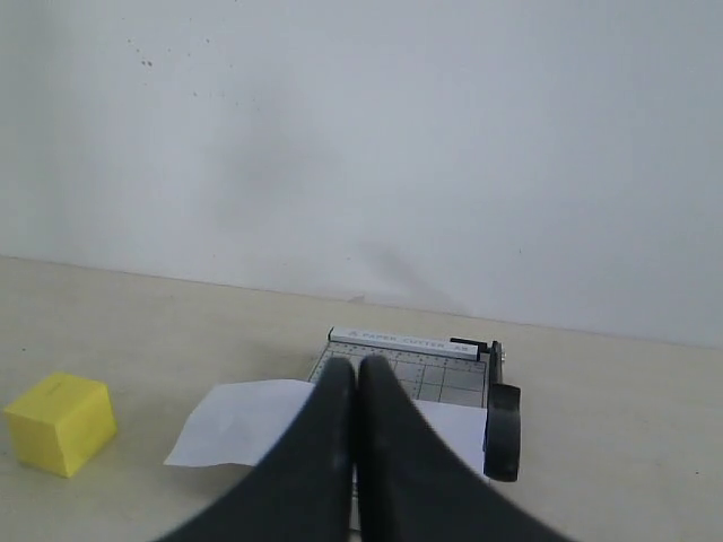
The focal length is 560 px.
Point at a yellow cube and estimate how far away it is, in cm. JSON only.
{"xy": [61, 422], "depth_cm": 47.6}
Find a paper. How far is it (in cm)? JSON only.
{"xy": [240, 420], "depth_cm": 50.3}
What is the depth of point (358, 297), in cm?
77.9
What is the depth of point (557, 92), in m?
0.602
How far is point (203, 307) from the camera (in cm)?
78.1
